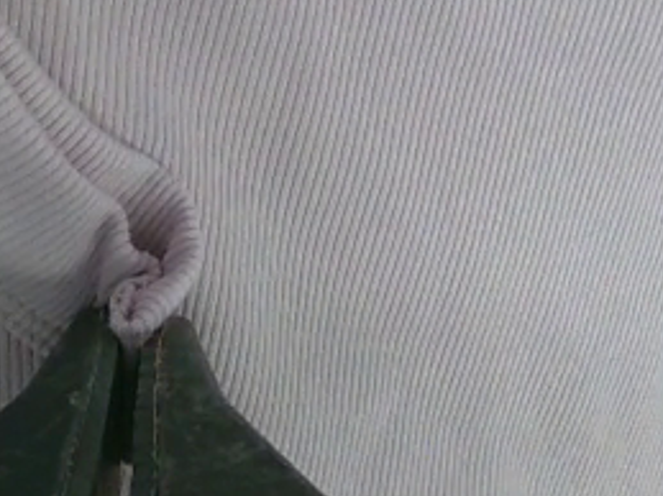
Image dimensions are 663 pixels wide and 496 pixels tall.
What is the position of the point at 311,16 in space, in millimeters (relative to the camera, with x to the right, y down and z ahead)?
(-3, -35, 151)

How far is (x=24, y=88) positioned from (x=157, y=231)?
0.095 feet

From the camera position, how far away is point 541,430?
0.638 ft

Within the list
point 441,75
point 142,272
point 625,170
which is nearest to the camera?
point 142,272

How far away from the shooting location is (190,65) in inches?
5.72

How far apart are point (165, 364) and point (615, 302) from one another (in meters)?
0.104

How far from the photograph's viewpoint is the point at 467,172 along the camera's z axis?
0.171 meters

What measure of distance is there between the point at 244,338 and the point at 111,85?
0.046m

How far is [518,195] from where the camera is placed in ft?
0.581

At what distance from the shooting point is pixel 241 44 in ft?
0.485

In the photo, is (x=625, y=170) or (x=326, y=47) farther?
(x=625, y=170)

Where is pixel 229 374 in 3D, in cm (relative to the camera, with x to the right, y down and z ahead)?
(-1.7, 2.0, 16.2)

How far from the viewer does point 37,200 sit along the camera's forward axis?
13.5 centimetres

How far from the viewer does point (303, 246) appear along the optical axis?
0.161 meters

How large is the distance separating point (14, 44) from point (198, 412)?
0.061 meters

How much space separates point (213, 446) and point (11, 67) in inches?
2.59

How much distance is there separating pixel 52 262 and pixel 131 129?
0.023 m

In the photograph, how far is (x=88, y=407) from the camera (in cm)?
10.1

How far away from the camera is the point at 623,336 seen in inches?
7.71

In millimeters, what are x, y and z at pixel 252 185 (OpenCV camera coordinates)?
(-12, -10, 154)

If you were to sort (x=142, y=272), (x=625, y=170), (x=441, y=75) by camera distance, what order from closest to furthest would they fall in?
(x=142, y=272) → (x=441, y=75) → (x=625, y=170)
